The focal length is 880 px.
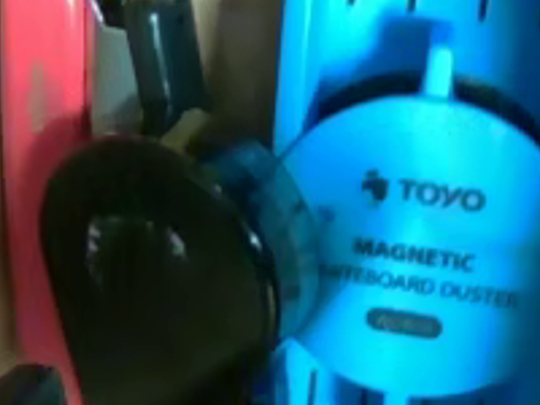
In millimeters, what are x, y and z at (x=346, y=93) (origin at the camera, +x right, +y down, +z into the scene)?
(13, -18, 142)

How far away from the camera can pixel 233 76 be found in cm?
16.7

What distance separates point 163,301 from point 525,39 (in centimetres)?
7.1

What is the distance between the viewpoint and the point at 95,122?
15.8 cm

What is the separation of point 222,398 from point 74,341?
0.092 feet

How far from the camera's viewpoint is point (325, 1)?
139 mm

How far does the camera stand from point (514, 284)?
0.144 metres

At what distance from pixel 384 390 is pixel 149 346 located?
0.042 m

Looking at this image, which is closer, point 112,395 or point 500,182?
point 500,182

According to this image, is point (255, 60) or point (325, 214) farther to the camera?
point (255, 60)

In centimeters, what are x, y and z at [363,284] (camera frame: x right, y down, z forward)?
(1.6, 1.3, 14.8)

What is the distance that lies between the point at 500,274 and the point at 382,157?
2.8cm

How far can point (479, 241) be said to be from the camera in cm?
14.1

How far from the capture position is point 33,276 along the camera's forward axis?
0.166 m

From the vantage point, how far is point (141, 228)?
14.0 centimetres

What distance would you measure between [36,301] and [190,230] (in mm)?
44

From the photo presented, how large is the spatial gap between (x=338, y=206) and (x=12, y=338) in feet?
0.243

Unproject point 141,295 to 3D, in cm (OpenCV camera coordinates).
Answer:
(-2.0, 1.5, 14.6)

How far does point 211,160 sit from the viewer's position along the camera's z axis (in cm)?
14.0

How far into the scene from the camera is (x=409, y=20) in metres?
0.138
